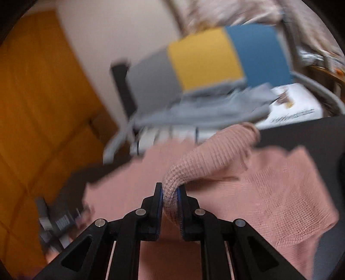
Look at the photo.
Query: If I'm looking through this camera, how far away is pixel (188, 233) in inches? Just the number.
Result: 2.5
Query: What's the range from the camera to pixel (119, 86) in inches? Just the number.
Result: 37.6
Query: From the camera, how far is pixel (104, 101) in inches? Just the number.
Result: 50.1
